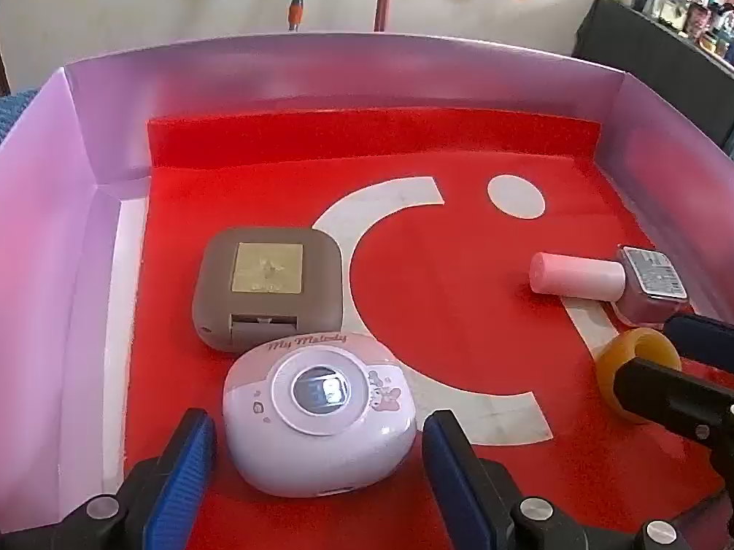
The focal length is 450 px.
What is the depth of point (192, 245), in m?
0.177
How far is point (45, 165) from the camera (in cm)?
14.0
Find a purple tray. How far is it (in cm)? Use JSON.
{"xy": [1, 424], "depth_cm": 9.3}
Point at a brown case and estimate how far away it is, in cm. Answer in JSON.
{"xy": [290, 292], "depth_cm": 14.2}
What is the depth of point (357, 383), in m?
0.114
